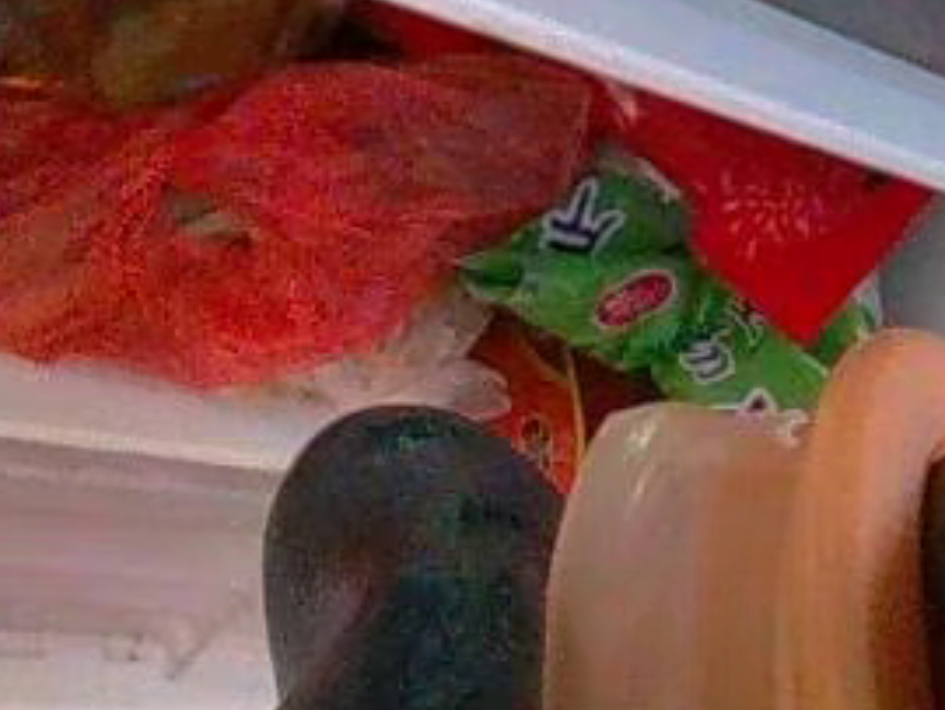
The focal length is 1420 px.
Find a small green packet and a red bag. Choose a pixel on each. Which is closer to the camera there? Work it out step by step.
Small green packet: at (603, 278), depth: about 41.9 cm
Red bag: at (253, 236), depth: about 37.4 cm
Depths: 37.4 < 41.9
Closer to the camera: red bag
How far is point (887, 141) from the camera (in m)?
0.330
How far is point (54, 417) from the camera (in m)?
0.395
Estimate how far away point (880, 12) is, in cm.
36.5
